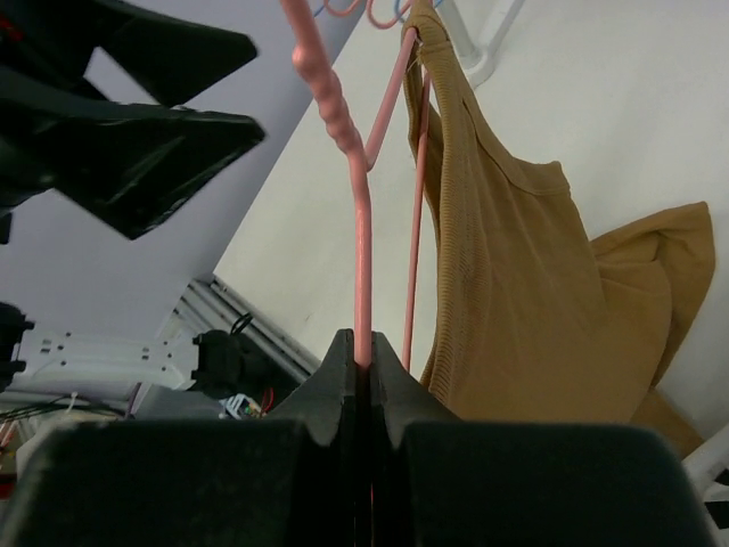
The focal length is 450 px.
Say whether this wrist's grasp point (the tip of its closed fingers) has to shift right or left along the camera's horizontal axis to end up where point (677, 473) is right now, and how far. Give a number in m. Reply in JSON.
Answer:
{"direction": "right", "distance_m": 0.024}

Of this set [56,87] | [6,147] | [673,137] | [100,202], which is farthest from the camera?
[673,137]

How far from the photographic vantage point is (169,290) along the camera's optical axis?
89.5 cm

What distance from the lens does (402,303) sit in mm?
634

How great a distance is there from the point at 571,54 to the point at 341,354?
0.664m

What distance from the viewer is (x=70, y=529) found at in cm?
2.9

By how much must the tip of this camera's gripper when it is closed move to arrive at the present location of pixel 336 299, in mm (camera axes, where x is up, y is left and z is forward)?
(-13, 49, 552)

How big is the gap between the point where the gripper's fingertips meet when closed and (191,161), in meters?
0.132

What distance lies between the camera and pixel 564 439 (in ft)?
0.109

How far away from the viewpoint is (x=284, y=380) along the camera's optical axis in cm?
69.7

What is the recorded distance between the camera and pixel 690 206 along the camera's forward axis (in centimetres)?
45.9

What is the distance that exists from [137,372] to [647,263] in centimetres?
59.6

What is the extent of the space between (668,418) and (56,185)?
1.673 feet

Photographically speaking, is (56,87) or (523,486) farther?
(56,87)

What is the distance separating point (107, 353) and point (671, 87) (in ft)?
2.451

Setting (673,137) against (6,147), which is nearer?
(6,147)

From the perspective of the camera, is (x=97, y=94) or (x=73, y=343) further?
(x=73, y=343)

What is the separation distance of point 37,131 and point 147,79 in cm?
11.7

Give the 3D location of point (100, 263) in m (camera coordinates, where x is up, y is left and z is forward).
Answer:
(0.026, 0.472, 0.779)

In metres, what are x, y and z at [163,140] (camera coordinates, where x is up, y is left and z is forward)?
(0.063, 0.095, 0.204)

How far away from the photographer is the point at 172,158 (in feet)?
0.695

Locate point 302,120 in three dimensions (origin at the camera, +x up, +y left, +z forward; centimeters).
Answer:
(31.8, 13.4, 89.3)

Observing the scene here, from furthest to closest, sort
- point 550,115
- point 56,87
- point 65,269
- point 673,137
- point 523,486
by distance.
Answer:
point 65,269, point 550,115, point 673,137, point 56,87, point 523,486

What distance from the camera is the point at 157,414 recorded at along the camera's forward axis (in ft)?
2.784

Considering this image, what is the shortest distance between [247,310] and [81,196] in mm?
624

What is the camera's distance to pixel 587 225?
0.531 metres

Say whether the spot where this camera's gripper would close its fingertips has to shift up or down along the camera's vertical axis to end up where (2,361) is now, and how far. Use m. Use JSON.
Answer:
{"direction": "down", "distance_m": 0.067}
